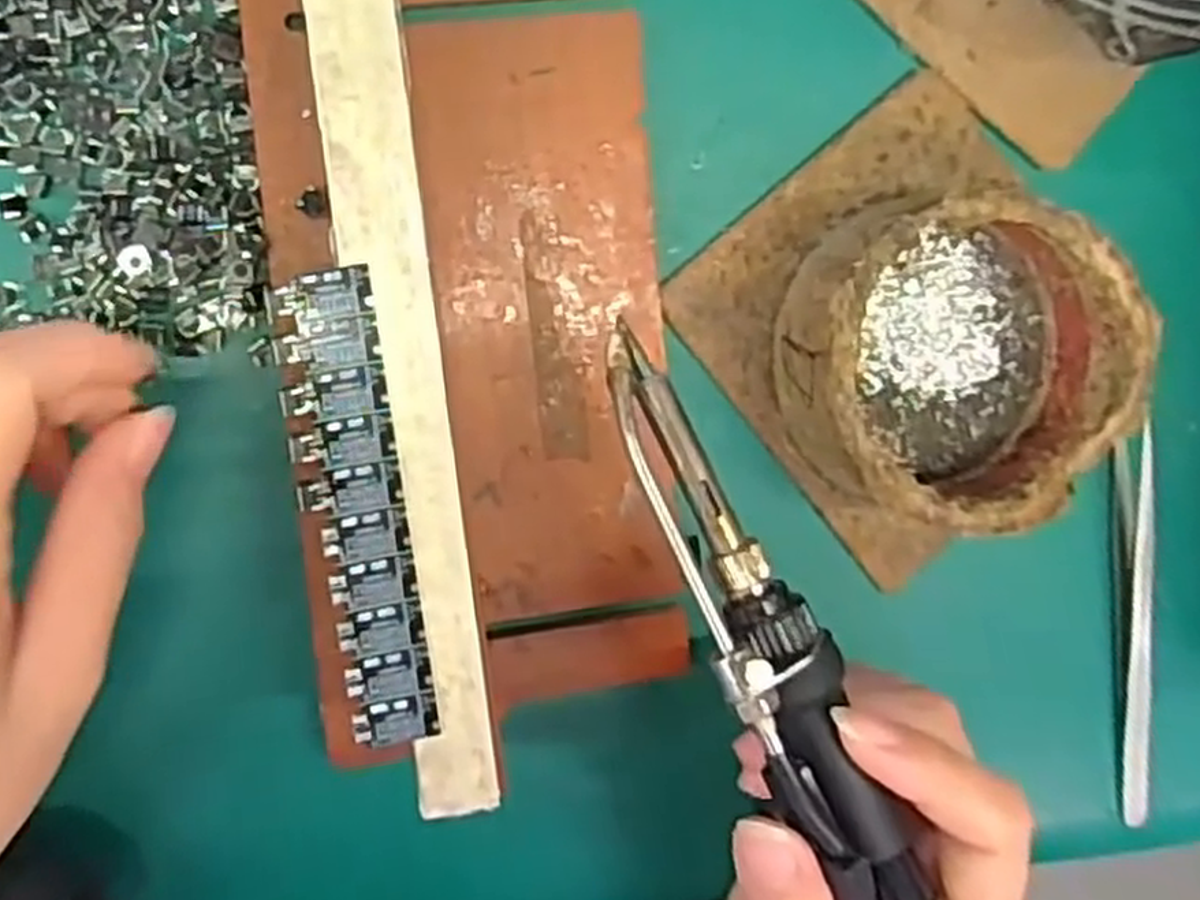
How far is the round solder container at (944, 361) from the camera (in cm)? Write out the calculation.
Opposite edges: (772, 361), (1158, 361)
Physical span across the line of sight: about 9.9 cm
Apparent span = 1158 - 772 = 386 px
Focal length: about 1060 px
Depth = focal length * physical span / apparent span = 1060 * 9.9 / 386 = 27.2 cm
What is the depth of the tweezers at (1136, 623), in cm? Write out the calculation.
Opposite edges: (1134, 434), (1131, 828)
Physical span across the line of sight: about 11.4 cm
Apparent span = sqrt((1134 - 1131)^2 + (828 - 434)^2) = 394 px
Depth = focal length * physical span / apparent span = 1060 * 11.4 / 394 = 30.7 cm
